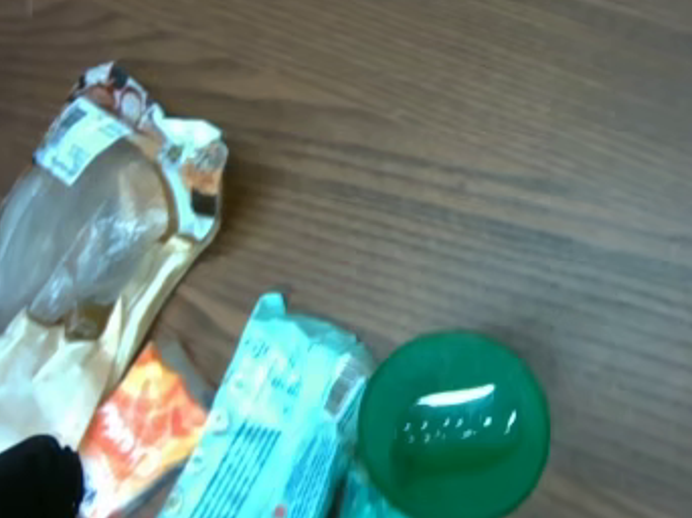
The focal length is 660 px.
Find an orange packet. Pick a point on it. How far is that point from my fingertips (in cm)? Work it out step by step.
Where the fingertips would meet: at (413, 475), depth ~ 9.5 cm
Orange packet: at (148, 419), depth ~ 29.3 cm
Forward = object depth - fingertip depth = 29.3 - 9.5 = 19.8 cm
Right of the fingertips ~ -11.9 cm
Down from the fingertips ~ 4.9 cm
Straight-line distance = sqrt(forward**2 + right**2 + down**2) = sqrt(19.8**2 + (-11.9)**2 + 4.9**2) = 23.6 cm
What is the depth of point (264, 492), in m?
0.28
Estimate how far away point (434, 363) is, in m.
0.22
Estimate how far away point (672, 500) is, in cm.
28.0
